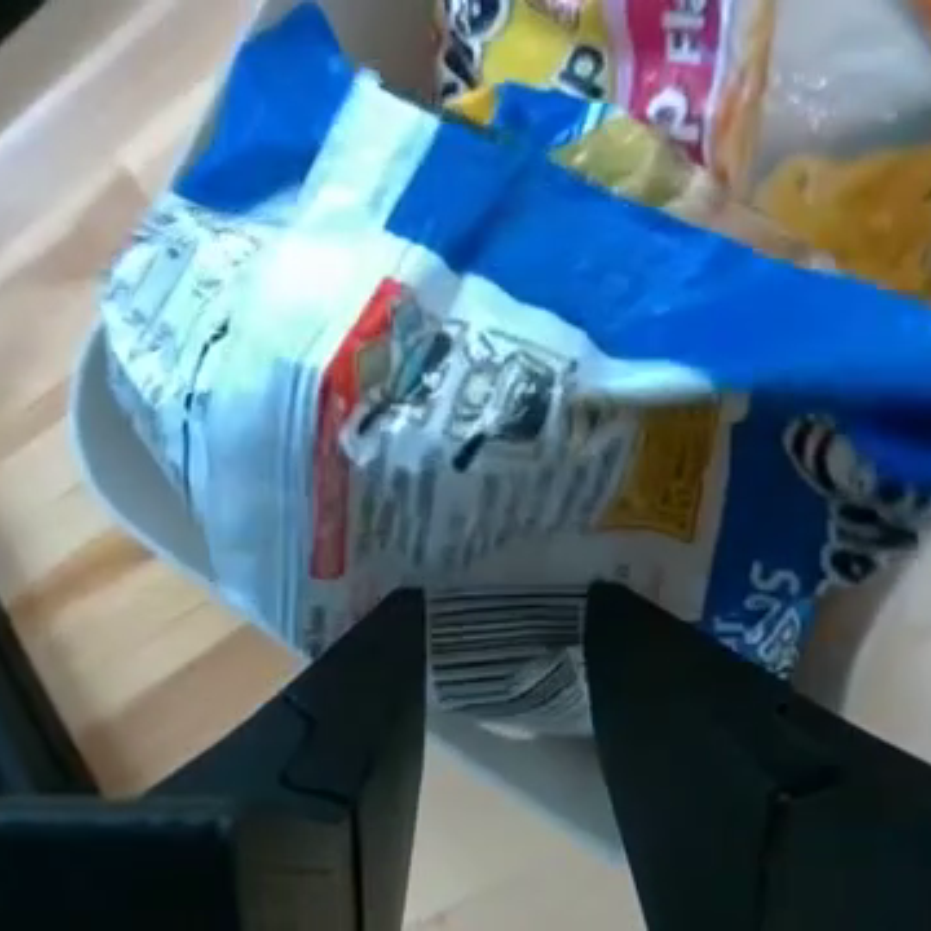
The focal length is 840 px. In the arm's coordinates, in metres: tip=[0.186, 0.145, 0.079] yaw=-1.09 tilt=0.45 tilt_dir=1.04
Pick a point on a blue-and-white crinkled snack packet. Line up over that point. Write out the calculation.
Blue-and-white crinkled snack packet: pixel (528, 389)
Going straight down, the gripper lands at: (506, 619)
Offset right in the image ≈ 0.008 m
Offset up in the image ≈ 0.025 m
Image right, in the arm's axes = (cos(yaw), sin(yaw)) = (cos(-1.09), sin(-1.09)) = (0.462, -0.887)
Image up, in the arm's axes = (-sin(yaw), cos(yaw)) = (0.887, 0.462)
Move = offset right × image right + offset up × image up = 0.008 × (0.462, -0.887) + 0.025 × (0.887, 0.462) = (0.026, 0.004) m
Target = tip + move = (0.186, 0.145) + (0.026, 0.004) = (0.212, 0.149) m
Length of the move = √(0.026² + 0.004²) = 0.026 m
Lined up already (within 0.02 m)? 0.026 ≥ 0.02, so no
